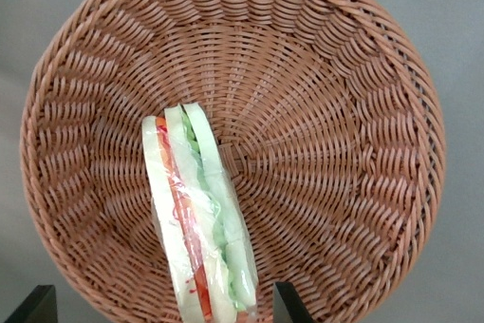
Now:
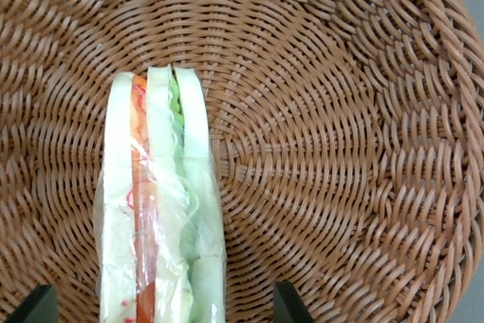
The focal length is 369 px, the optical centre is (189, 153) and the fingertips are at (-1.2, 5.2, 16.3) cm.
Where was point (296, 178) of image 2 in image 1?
[295, 160]
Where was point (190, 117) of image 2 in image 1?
[202, 142]
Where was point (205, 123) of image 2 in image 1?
[213, 143]
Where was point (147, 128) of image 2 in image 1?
[174, 159]
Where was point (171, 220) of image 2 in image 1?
[204, 223]
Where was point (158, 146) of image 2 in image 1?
[185, 171]
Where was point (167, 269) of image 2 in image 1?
[208, 255]
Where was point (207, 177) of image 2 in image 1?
[222, 186]
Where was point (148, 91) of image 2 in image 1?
[169, 129]
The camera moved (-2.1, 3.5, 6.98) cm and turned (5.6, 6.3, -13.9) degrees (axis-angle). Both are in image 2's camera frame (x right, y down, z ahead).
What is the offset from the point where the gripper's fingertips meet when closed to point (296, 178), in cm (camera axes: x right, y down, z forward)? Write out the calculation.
Match in image 1: (295, 160)
Lens distortion: small
Without the rotation = (295, 160) rotated by (-5.6, -6.3, 13.9) degrees = (244, 215)
Shift in x = 244 − 296 = -52 px
Pixels from centre = 244 − 189 = 55 px
Depth = (focal length × move right − pixels from centre × move ahead) / shift = (369 × (-2.1) − 55 × 6.98) / (-52) = (-774.9 − 383.9) / (-52) = -1158.8 / (-52) = 22.3 cm
Right of the camera = (x − centre x) × depth / focal length = (296 − 189) × 22.3 / 369 = 6.5 cm
Down from the camera = (y − centre y) × depth / focal length = (178 − 153) × 22.3 / 369 = 1.5 cm
Offset = (right, down, depth) − fingertips = (6.5, 1.5, 22.3) − (-1.2, 5.2, 16.3) = (7.7, -3.7, 6.0) cm
Is that point where the fingertips would close? no
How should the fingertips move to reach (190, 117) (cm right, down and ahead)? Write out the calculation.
Match in image 1: (202, 142)
Lens distortion: small
Without the rotation = (202, 142) rotated by (-5.6, -6.3, 13.9) degrees = (160, 176)
Shift in y = 176 − 117 = 59 px
Pixels from centre = 176 − 153 = 23 px
Depth = (focal length × move down − pixels from centre × move ahead) / shift = (369 × 3.5 − 23 × 6.98) / 59 = (1291.5 − 160.54) / 59 = 1130.96 / 59 = 19.2 cm
Right of the camera = (x − centre x) × depth / focal length = (190 − 189) × 19.2 / 369 = 0.1 cm
Down from the camera = (y − centre y) × depth / focal length = (117 − 153) × 19.2 / 369 = -1.9 cm
Offset = (right, down, depth) − fingertips = (0.1, -1.9, 19.2) − (-1.2, 5.2, 16.3) = (1.3, -7.1, 2.9) cm
Is that point where the fingertips would close? no
